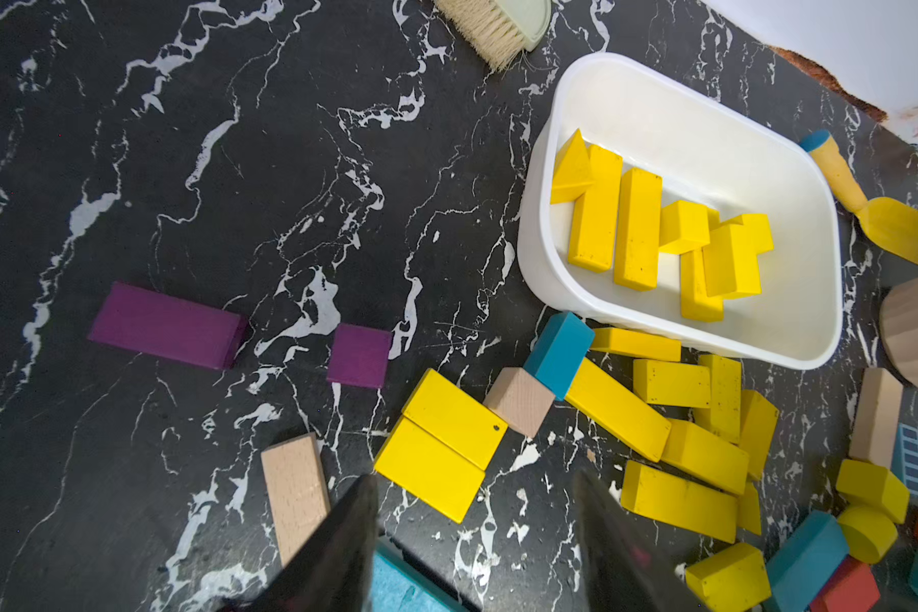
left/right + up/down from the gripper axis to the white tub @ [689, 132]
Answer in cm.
The alignment correction needed for the white tub @ [689, 132] in the gripper's frame is 16.0 centimetres to the right and 7.6 centimetres up.

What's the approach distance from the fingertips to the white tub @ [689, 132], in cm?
The white tub @ [689, 132] is 22.3 centimetres ahead.

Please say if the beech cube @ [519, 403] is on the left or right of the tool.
Right.

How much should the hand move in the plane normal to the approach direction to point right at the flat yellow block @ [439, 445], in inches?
Move the gripper 0.9 inches to the left and 3.0 inches down.

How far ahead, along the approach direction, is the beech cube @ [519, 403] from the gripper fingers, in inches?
3.7 inches along the approach axis.

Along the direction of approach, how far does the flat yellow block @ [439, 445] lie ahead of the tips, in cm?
8.1 centimetres ahead.

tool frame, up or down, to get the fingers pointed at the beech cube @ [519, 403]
To aim directly at the beech cube @ [519, 403], the end effector must shift, in its own frame, down.

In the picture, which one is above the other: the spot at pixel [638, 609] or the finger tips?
In the picture, the finger tips are above the spot at pixel [638, 609].

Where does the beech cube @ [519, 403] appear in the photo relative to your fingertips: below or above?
In the photo, the beech cube @ [519, 403] is above the fingertips.

